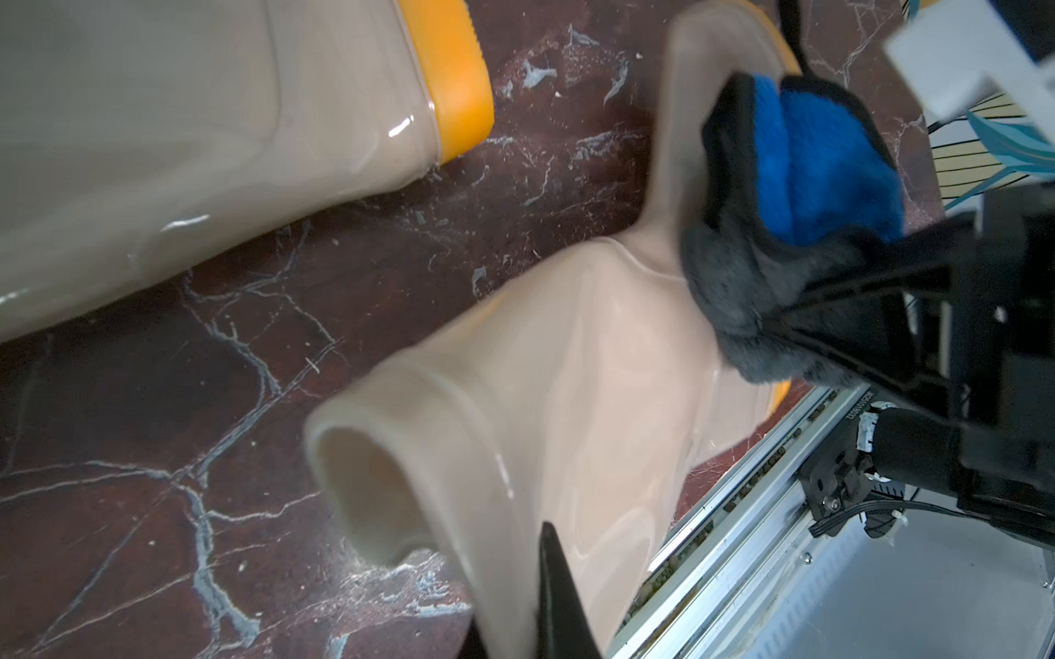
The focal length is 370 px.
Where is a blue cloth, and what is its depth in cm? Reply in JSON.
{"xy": [826, 179], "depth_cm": 16.7}
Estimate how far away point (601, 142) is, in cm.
24.7
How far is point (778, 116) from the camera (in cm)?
17.1
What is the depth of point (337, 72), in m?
0.14
